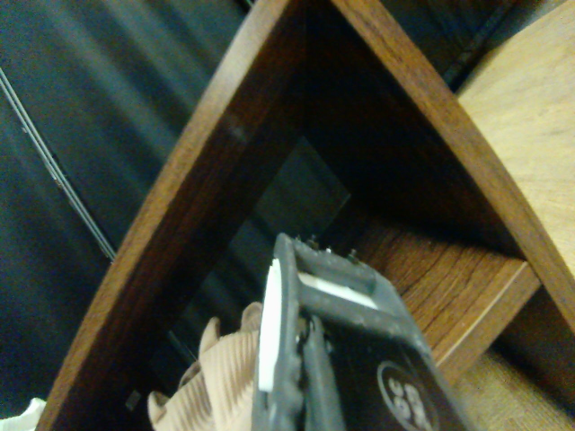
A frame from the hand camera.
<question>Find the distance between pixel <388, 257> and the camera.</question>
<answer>It's about 0.242 metres away.</answer>
